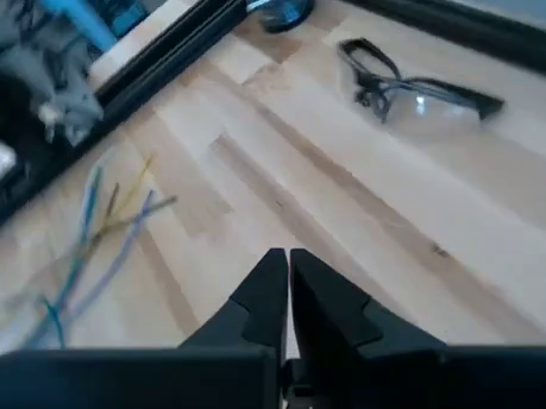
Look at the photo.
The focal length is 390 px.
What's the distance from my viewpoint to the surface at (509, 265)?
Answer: 22.5 centimetres.
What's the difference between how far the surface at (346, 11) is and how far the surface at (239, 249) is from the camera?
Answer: 8.7 centimetres.
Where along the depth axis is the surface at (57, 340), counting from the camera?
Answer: 33.2 centimetres.
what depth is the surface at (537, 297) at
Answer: 21.3 centimetres.
